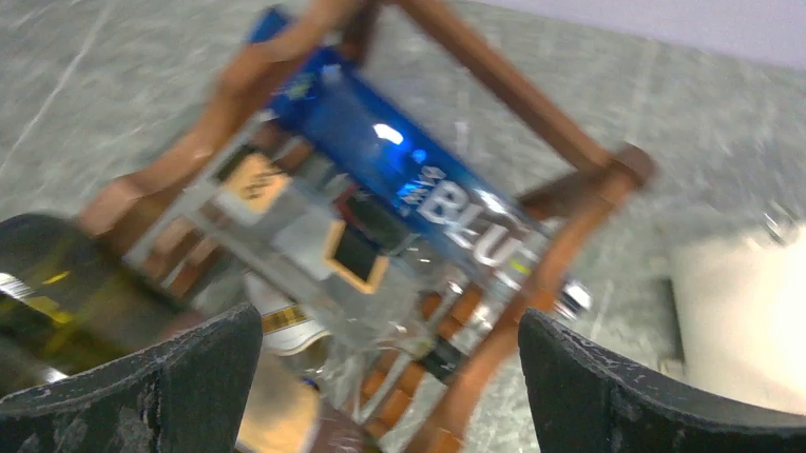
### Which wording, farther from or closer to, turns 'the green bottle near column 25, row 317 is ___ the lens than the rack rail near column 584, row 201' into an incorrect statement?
Farther from

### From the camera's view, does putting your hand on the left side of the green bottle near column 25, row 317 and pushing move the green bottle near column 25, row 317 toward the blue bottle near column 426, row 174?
Yes

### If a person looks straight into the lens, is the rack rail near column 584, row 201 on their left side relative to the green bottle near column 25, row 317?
Yes

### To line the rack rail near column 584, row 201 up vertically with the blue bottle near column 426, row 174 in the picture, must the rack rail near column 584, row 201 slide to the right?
No

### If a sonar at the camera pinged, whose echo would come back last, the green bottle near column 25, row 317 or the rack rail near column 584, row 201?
The rack rail

